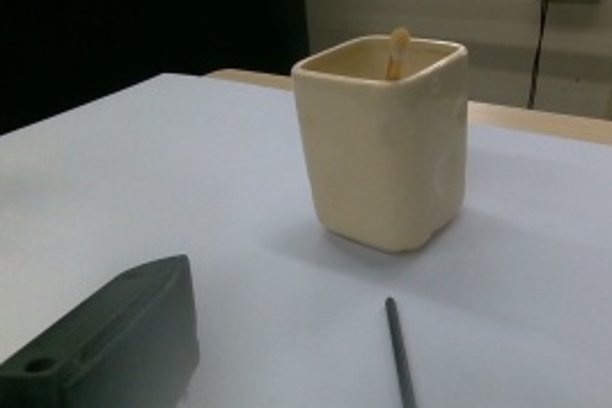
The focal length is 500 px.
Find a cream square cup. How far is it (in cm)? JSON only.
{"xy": [383, 127], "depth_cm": 25.5}
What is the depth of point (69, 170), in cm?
45.3
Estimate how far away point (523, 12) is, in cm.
140.1
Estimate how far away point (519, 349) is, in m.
0.242
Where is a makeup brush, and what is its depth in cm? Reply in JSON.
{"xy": [399, 35], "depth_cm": 22.5}
